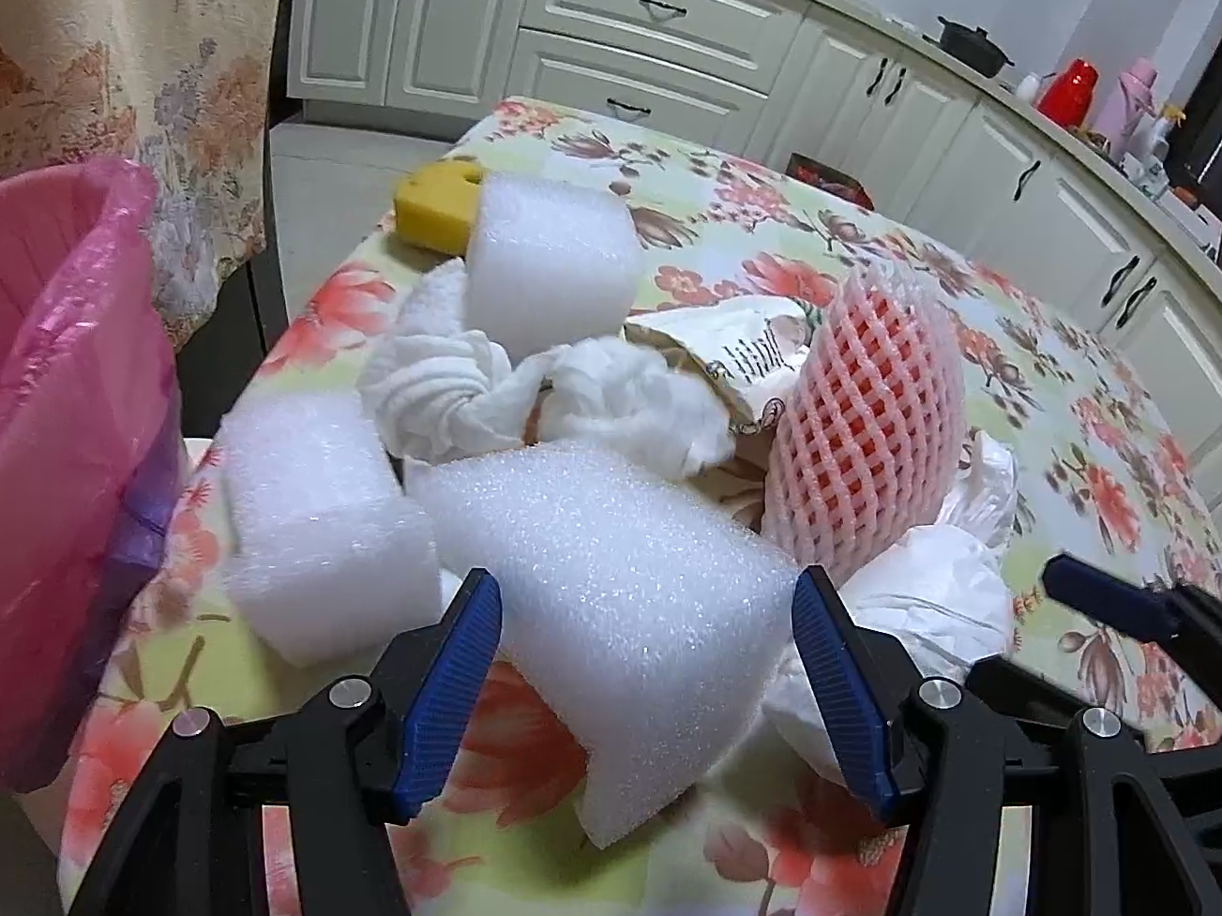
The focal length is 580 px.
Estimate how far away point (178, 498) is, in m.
0.156
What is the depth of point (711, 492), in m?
0.225
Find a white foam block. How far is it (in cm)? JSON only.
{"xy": [648, 611], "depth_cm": 10.4}
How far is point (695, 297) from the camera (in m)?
0.307
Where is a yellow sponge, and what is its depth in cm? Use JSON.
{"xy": [435, 196], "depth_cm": 25.2}
